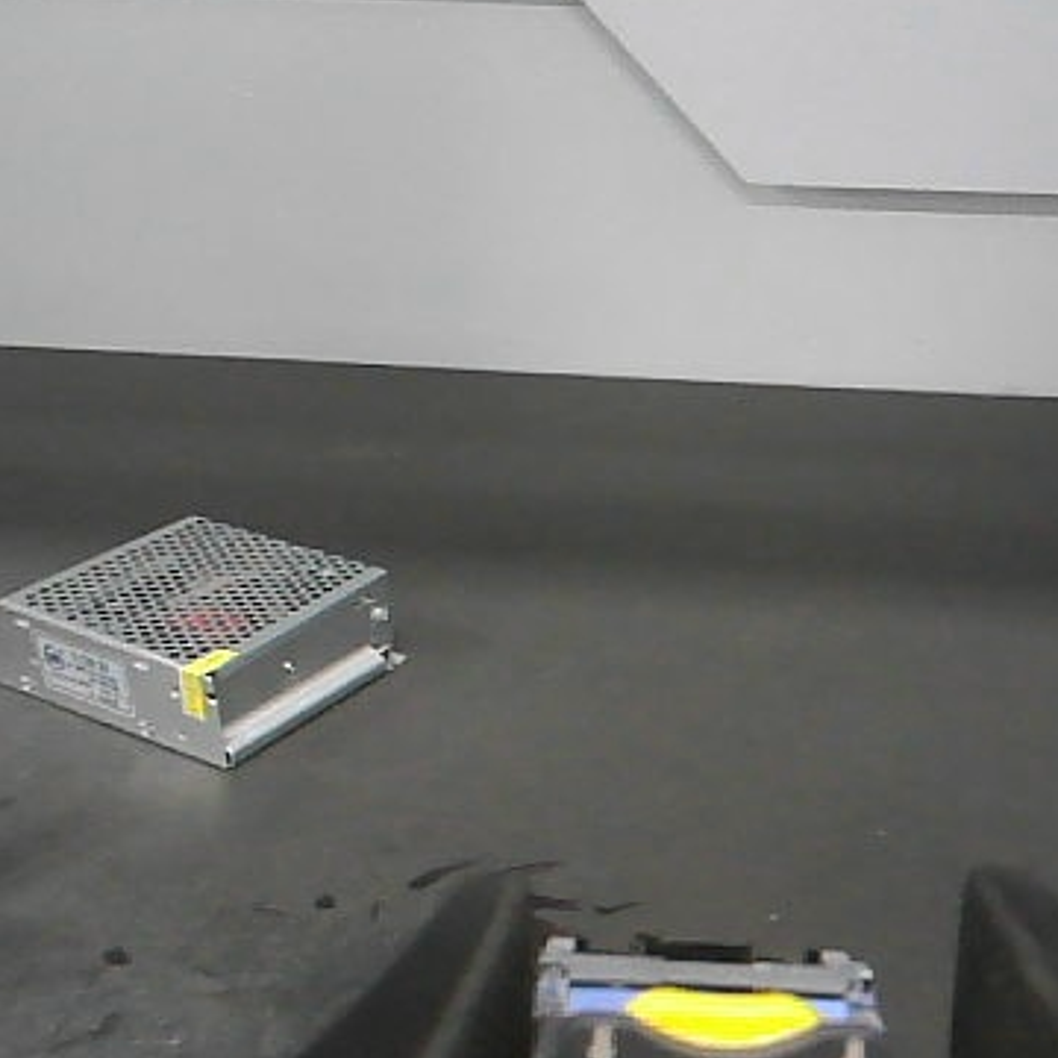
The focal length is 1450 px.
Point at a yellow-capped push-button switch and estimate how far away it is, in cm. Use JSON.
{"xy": [703, 1018], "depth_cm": 10.4}
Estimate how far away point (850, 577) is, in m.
0.690
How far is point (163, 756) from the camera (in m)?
0.536
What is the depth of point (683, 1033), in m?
0.102
